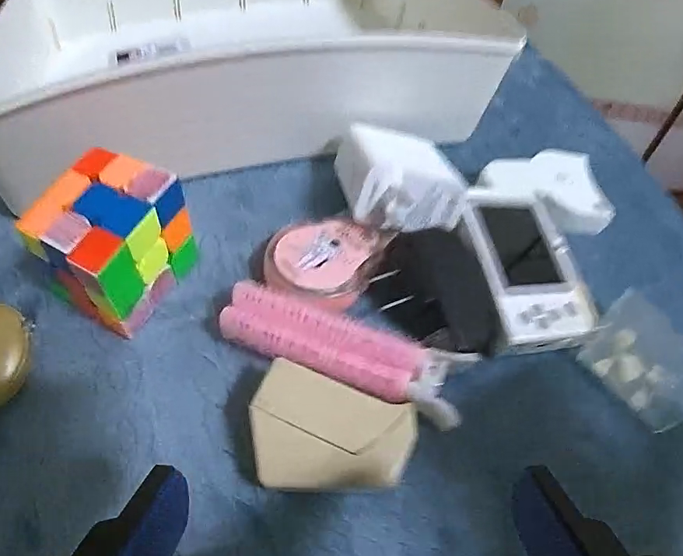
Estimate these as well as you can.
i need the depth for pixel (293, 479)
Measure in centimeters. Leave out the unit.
17.0

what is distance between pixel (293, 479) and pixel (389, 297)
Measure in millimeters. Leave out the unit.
90

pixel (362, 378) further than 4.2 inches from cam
yes

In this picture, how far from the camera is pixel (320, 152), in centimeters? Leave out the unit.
26.9

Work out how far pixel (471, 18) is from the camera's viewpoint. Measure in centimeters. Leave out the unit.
26.3

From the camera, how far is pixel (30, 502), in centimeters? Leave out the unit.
16.4

